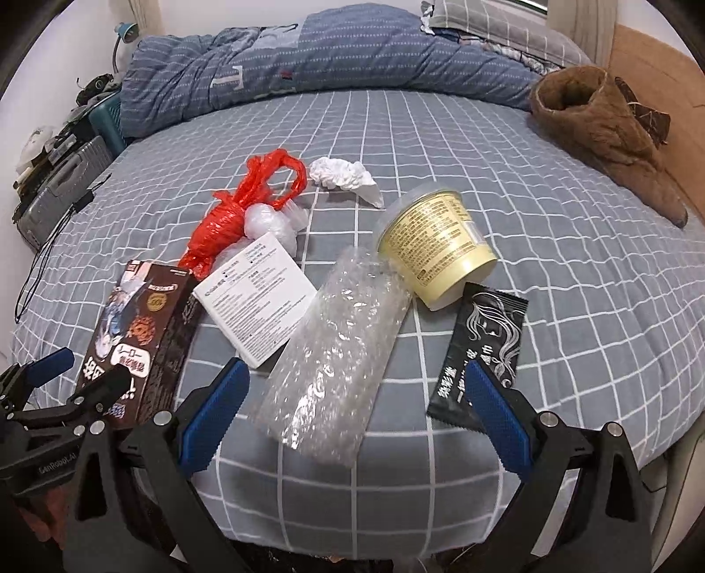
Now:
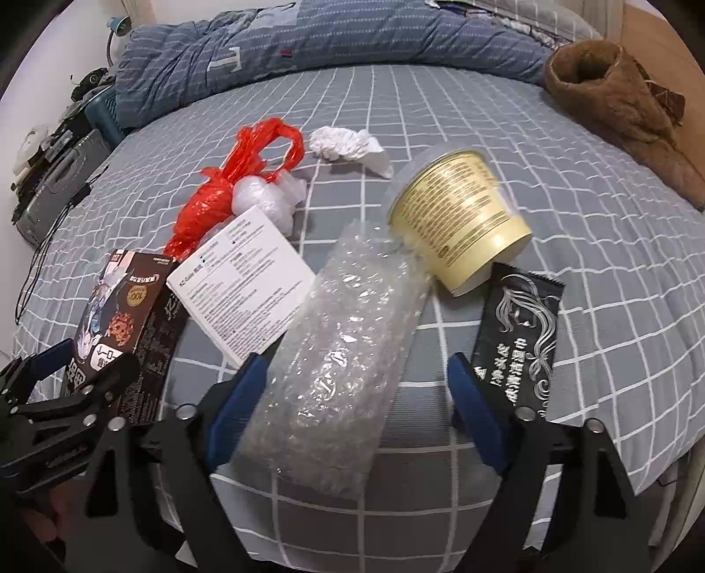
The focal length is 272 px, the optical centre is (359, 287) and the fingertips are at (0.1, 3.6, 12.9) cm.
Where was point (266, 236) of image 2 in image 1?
[278, 258]
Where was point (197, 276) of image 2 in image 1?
[220, 288]
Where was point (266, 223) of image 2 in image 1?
[278, 247]
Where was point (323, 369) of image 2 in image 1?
[322, 365]
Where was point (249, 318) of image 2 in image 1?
[263, 324]
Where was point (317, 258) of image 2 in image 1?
[318, 277]
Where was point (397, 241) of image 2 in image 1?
[383, 264]
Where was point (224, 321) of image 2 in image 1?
[242, 326]
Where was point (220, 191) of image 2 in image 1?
[233, 214]
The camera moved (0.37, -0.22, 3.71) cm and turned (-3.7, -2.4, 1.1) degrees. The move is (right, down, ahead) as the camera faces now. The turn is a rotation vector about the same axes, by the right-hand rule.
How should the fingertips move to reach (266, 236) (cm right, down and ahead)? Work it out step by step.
Match in image 1: (278, 258)
Lens distortion: small
Without the rotation = (278, 258) rotated by (3.7, 2.4, -1.1) degrees = (289, 242)
Shift in x = 289 - 266 = 23 px
Pixels from centre = 289 - 359 = -70 px
Depth = (focal length × move right - pixels from centre × move ahead) / shift = (272 × 0.37 - (-70) × 3.71) / 23 = (100.64 - (-259.7)) / 23 = 360.34 / 23 = 15.7 cm
Right of the camera ≈ -5.7 cm
Down from the camera ≈ -3.1 cm
Offset = (right, down, depth) - fingertips = (-5.7, -3.1, 15.7) - (0.1, 3.6, 12.9) = (-5.8, -6.7, 2.8) cm
Would closing now pinch that exact spot? no
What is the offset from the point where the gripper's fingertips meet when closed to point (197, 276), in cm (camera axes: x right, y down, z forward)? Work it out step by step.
Match in image 1: (220, 288)
Lens distortion: too large to triangulate
Depth ≈ 13.0 cm
Right of the camera ≈ -8.9 cm
Down from the camera ≈ -0.6 cm
Offset = (right, down, depth) - fingertips = (-8.9, -0.6, 13.0) - (0.1, 3.6, 12.9) = (-9.0, -4.2, 0.1) cm
Would closing now pinch that exact spot? no
